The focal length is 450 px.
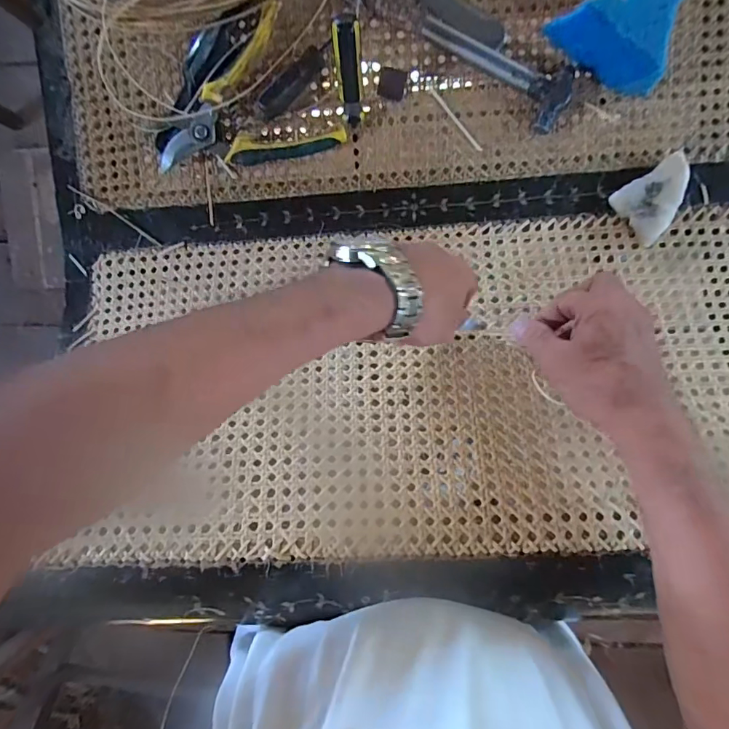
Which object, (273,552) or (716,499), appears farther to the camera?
(273,552)

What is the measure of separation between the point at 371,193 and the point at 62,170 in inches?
12.90

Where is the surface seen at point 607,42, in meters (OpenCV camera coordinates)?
(0.209, -0.277, 0.388)

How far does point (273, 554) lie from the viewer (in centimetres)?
35.6

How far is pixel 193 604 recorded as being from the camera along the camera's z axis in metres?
0.367

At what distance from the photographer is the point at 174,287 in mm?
465

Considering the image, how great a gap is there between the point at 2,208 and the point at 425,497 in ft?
5.257

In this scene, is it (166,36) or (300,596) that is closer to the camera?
(300,596)

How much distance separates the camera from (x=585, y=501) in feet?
1.138

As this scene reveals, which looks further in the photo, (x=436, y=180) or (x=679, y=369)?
(x=436, y=180)

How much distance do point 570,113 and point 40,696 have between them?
1597 mm

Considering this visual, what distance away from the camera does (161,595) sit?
14.47 inches

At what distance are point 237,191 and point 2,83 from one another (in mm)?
1202

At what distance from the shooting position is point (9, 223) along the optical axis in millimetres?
1339

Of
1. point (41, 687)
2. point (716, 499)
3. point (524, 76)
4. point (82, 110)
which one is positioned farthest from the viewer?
point (41, 687)

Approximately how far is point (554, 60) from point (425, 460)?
395mm

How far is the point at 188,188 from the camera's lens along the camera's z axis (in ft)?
1.530

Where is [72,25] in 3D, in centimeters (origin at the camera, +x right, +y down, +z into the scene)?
(-29.2, -33.9, 45.2)

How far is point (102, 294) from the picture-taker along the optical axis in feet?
1.566

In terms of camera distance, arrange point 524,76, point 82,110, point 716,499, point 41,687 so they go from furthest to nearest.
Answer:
point 41,687, point 82,110, point 524,76, point 716,499

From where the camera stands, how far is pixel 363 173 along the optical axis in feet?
1.483

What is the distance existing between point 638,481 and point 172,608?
0.363 metres

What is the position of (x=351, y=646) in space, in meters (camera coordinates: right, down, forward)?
(-0.008, 0.178, 0.286)
